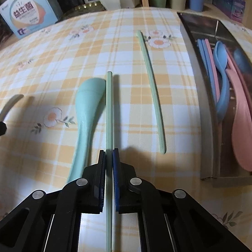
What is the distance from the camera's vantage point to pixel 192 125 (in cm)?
14.0

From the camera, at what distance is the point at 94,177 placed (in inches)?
3.32

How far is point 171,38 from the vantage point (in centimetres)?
20.9

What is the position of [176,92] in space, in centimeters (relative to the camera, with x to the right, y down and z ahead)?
(6.2, -3.9, 15.9)

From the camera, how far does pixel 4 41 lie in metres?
0.549

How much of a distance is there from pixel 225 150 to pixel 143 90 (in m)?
0.119

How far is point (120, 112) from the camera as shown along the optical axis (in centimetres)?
15.6

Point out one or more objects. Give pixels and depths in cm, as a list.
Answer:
- thin green chopstick (109, 106): 15.3 cm
- metal tray (208, 129): 10.4 cm
- mint spoon (85, 111): 14.6 cm

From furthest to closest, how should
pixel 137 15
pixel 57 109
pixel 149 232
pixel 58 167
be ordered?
pixel 137 15
pixel 57 109
pixel 58 167
pixel 149 232

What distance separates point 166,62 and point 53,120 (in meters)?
0.175

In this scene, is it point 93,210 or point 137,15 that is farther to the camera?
point 137,15

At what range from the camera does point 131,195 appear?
73mm

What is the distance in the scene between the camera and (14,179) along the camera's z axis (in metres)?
0.133

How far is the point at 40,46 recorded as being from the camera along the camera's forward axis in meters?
0.274

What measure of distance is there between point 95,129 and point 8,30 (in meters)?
1.061

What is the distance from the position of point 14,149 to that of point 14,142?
12 mm

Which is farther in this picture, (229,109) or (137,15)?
(137,15)

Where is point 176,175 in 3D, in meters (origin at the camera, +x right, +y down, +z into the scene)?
(0.049, 0.046, 0.121)
